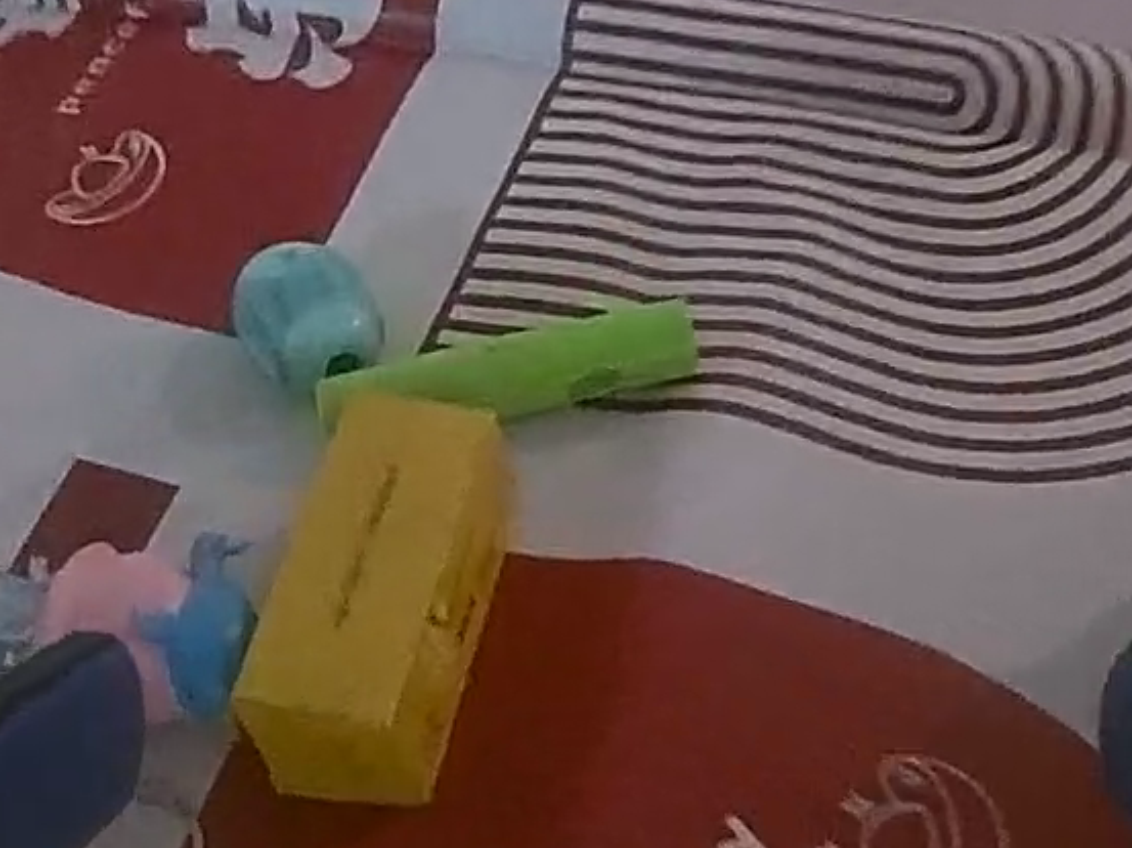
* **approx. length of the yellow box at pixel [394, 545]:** 3.1 inches
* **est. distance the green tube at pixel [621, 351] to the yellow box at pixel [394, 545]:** 2.8 inches
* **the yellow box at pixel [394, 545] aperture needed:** 1.6 inches
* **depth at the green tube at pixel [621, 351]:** 12.6 inches
